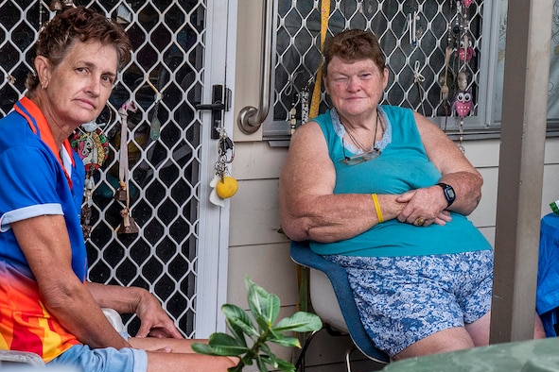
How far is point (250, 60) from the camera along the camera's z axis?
10.5 feet

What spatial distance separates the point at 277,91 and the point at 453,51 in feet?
2.41

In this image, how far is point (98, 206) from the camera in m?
3.07

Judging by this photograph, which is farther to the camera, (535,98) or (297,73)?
(297,73)

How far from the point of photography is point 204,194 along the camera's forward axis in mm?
3217

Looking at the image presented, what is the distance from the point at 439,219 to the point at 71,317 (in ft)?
4.41

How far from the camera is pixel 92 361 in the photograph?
7.04 ft

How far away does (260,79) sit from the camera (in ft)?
10.4

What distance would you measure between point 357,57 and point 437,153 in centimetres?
43

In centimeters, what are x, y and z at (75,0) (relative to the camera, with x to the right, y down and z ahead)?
(-62, -56, 288)

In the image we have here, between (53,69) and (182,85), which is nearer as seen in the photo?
(53,69)

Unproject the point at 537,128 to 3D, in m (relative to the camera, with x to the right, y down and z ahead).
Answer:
(0.46, -0.10, 1.73)

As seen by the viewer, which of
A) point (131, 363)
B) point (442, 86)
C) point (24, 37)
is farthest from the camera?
point (442, 86)

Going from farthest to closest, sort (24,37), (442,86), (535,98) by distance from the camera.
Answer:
(442,86) → (24,37) → (535,98)

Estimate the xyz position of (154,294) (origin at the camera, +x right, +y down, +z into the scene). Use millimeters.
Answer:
(-424, 368, 3235)

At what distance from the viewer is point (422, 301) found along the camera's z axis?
2874 millimetres

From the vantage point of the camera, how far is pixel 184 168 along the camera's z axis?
10.5 ft

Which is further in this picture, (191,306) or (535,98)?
(191,306)

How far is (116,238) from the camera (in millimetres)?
3111

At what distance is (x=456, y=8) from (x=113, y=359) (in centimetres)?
204

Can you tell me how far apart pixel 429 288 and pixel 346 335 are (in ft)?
2.36

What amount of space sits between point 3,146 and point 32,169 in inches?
3.5

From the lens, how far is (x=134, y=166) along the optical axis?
3108mm
